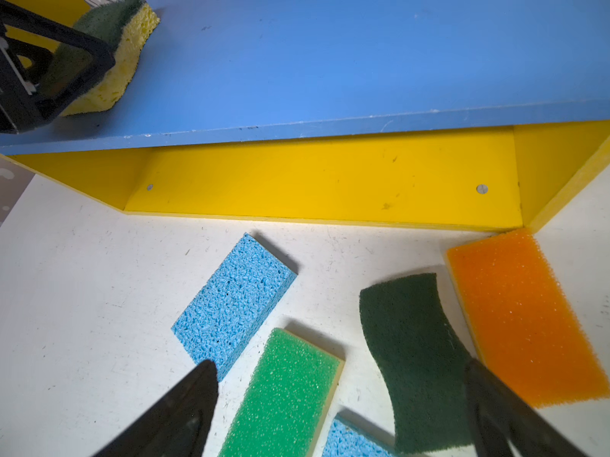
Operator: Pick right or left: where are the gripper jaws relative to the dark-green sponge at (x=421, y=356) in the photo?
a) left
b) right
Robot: a) left
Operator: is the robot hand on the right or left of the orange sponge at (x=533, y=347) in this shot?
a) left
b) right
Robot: a) left
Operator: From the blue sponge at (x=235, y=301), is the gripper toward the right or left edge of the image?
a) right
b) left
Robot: a) right
